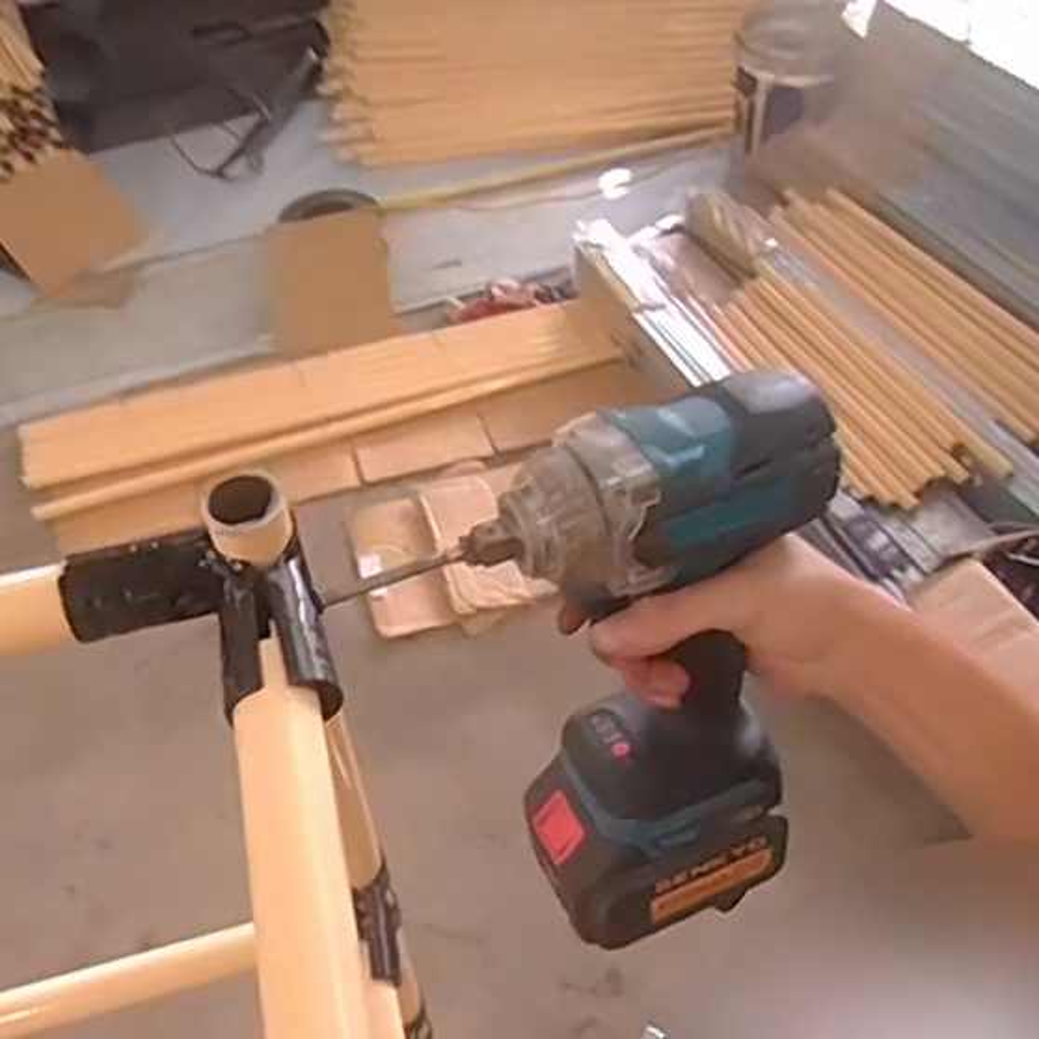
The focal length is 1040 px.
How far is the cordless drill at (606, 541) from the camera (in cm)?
44.2
